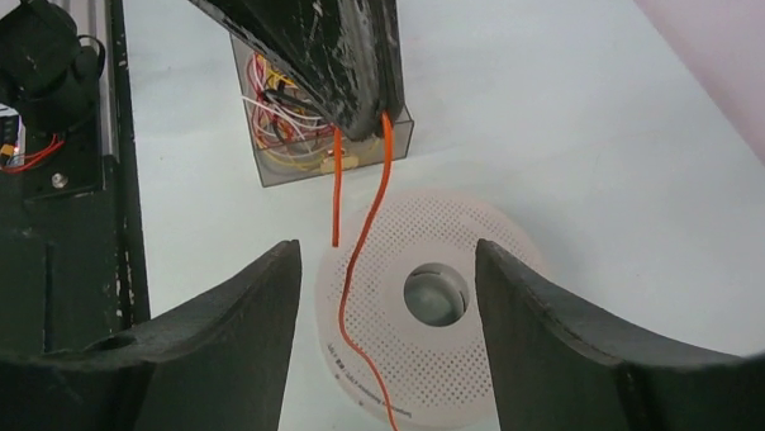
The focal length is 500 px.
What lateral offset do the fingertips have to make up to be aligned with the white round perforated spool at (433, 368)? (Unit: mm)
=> 34 mm right
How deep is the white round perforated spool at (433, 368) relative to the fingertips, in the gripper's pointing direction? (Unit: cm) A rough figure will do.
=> About 5 cm
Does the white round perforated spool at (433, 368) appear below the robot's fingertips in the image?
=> Yes
